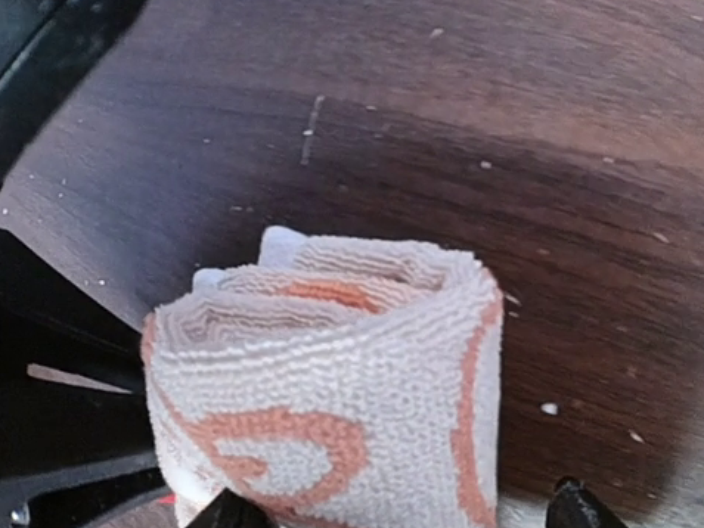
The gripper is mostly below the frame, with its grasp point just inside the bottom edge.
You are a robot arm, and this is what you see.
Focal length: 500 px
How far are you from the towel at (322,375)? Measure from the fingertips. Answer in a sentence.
Distance from the claw tips to the towel is estimated at 0.043 m.
